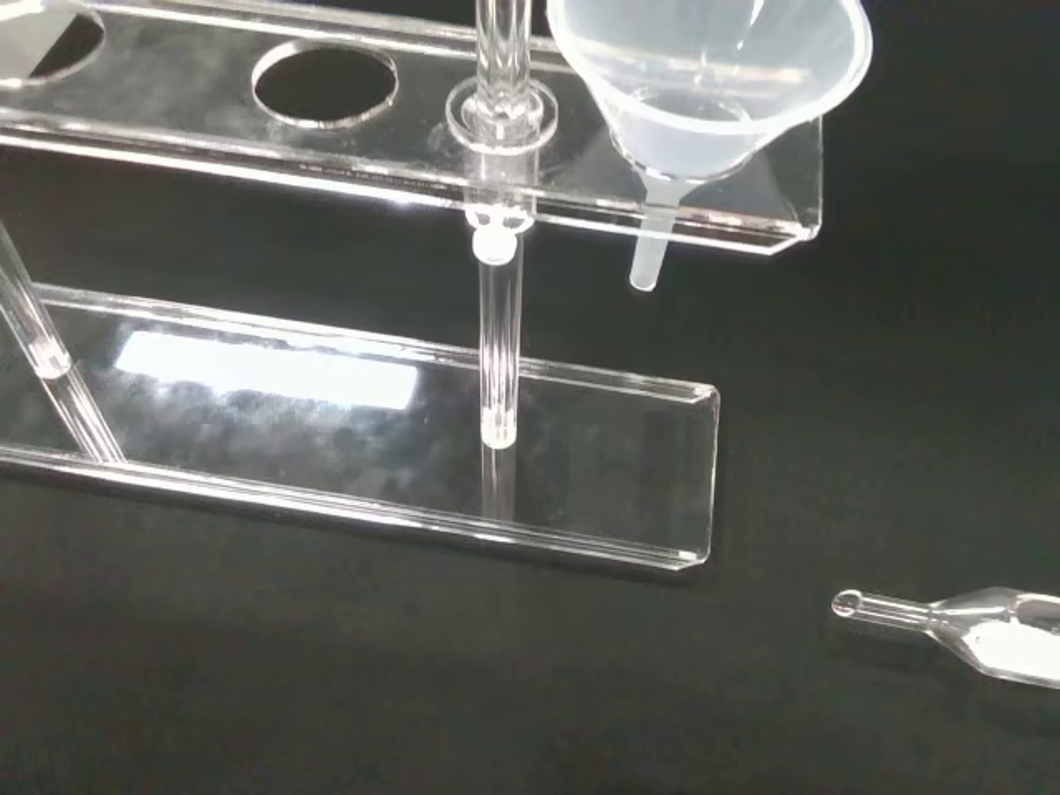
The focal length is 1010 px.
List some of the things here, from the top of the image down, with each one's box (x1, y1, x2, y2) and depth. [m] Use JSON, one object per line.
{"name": "translucent plastic funnel", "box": [548, 0, 871, 181], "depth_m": 0.298}
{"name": "clear acrylic rack", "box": [0, 0, 822, 570], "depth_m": 0.308}
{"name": "clear glass tube", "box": [477, 0, 532, 139], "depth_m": 0.292}
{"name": "clear glass tube", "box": [479, 235, 523, 449], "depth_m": 0.366}
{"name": "clear glass tube", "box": [833, 588, 1060, 689], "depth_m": 0.415}

